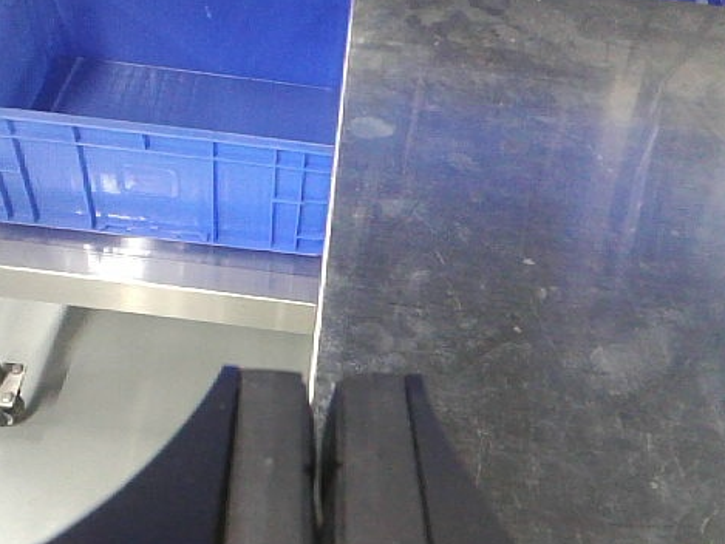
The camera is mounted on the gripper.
Query: Do you think the point at (472, 486) or the point at (449, 418) is closer to the camera? Return JSON.
Result: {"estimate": "point at (472, 486)"}
Query: Let me know the depth of the point at (105, 444). I need it in centimeters. Return JSON.
Result: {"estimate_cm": 111.8}
Query: More than 20 centimetres between the camera and the point at (294, 513)? Return JSON.
Result: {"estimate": false}
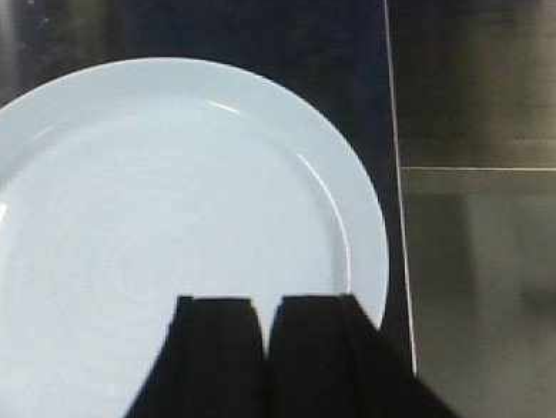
Query: Do you think the plate at pixel (136, 266) or the point at (322, 22) is closer to the camera? Return JSON.
Result: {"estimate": "plate at pixel (136, 266)"}
Query: Let me know the depth of the point at (291, 72). I need it in centimeters. Return JSON.
Result: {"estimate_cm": 33.0}
Query: More than 60 centimetres between the camera and the point at (297, 73)? Return JSON.
Result: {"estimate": false}
